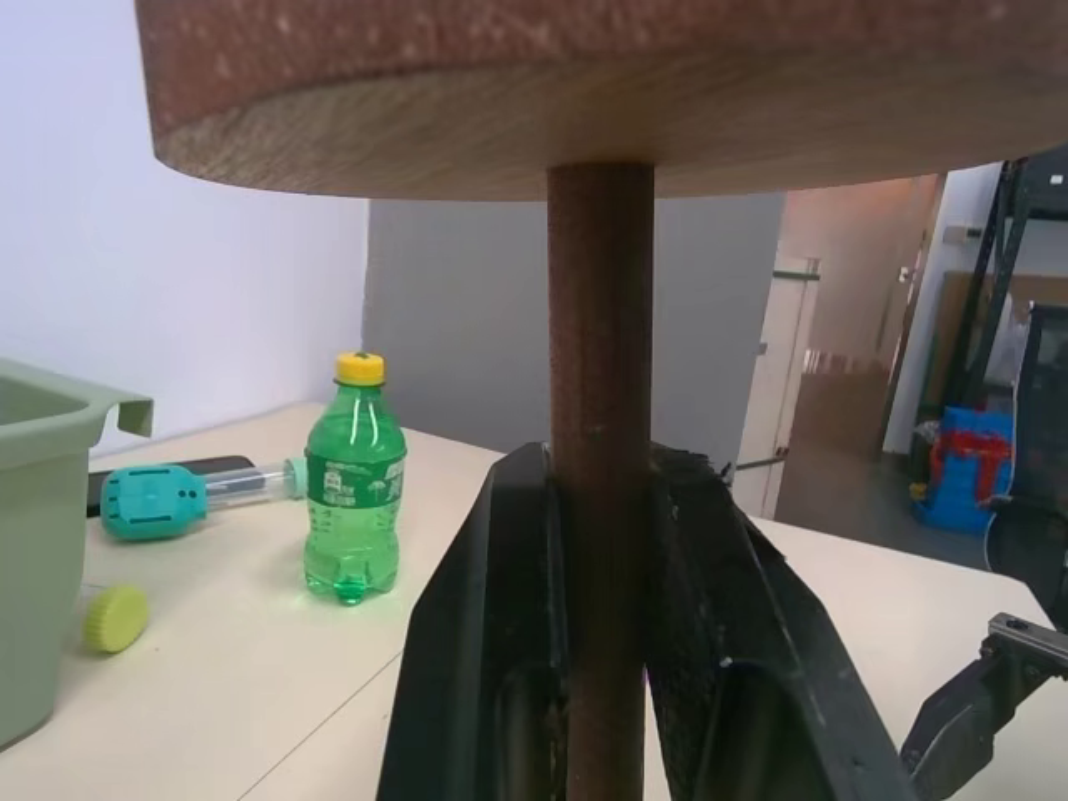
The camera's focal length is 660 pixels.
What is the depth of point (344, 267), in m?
0.877
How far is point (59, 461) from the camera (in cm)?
27.3
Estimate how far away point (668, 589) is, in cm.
7.0
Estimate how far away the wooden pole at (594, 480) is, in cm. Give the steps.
Real size ≈ 1.1 cm
Edge pixels: (556, 480), (646, 480)
Size in the image = 646 - 556 = 90 px
Depth = focal length · real size / size in the image = 660 · 1.1 / 90 = 8.1 cm
